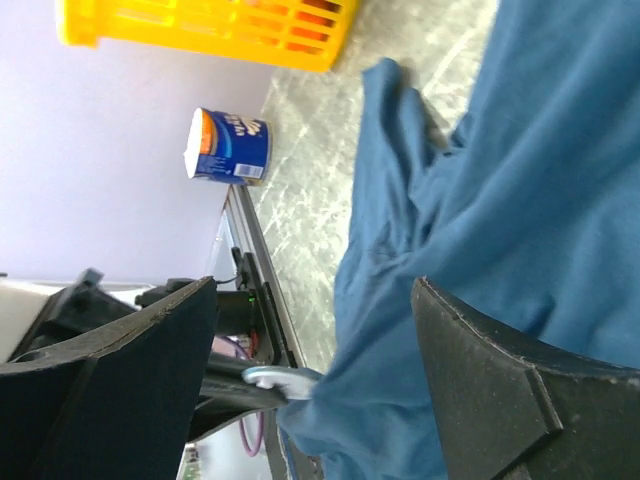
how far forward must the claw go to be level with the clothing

4.4 centimeters

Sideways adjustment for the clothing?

Right 9.4 centimeters

